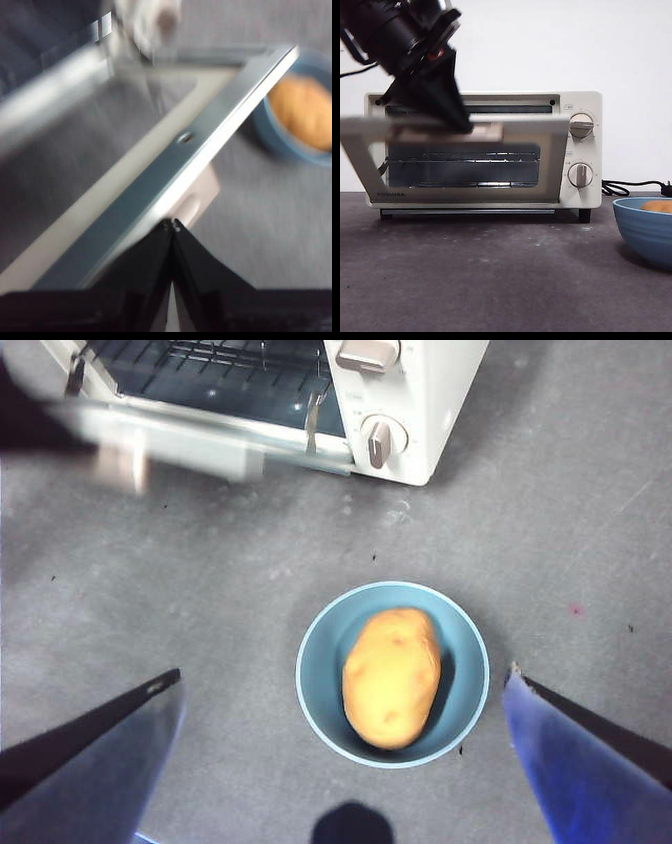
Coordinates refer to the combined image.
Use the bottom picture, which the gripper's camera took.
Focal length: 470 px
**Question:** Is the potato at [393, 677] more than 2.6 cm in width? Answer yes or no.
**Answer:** yes

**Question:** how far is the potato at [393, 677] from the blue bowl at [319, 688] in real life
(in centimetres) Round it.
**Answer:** About 6 cm.

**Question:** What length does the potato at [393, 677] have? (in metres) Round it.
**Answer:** I'd put the potato at [393, 677] at 0.09 m.

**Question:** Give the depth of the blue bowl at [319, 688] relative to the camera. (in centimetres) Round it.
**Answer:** Around 32 cm.

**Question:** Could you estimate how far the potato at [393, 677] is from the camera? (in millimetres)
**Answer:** The depth is 290 mm.

